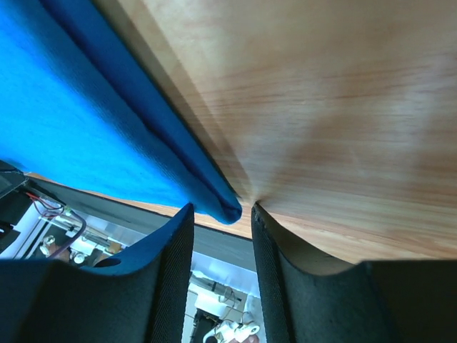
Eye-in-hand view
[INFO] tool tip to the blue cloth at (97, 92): 9 cm
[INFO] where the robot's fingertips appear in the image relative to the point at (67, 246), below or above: above
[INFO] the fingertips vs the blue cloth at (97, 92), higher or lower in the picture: lower
